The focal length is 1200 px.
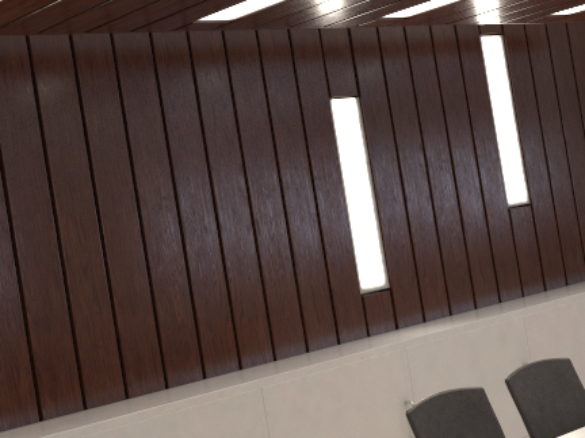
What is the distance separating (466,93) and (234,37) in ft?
5.71

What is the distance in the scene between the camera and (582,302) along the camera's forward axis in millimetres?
6974

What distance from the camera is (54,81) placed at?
5.33 meters

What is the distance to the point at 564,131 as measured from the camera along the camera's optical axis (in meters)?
7.72

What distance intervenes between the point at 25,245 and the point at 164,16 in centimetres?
118

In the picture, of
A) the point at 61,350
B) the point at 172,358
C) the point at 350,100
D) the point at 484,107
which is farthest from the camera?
the point at 484,107

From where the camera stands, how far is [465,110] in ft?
23.3

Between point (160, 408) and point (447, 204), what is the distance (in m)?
2.54

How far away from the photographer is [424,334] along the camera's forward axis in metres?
6.12

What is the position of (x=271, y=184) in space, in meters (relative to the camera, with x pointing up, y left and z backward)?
(0.18, 0.11, -6.09)

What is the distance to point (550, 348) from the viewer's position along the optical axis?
22.1 feet

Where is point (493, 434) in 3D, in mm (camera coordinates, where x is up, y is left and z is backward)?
(-719, -670, -4030)

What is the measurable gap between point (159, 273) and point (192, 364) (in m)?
0.46

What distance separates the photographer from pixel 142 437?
4955 millimetres

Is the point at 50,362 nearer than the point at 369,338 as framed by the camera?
Yes

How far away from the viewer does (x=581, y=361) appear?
6.90 meters

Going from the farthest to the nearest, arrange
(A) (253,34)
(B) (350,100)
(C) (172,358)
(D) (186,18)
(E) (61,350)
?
(B) (350,100)
(A) (253,34)
(C) (172,358)
(E) (61,350)
(D) (186,18)

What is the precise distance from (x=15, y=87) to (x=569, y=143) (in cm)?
392

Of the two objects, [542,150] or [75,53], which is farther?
[542,150]

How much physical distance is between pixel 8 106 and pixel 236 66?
51.1 inches

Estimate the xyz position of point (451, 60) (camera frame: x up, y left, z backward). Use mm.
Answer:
(939, -937, -7084)

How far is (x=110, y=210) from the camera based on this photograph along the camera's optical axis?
545 cm
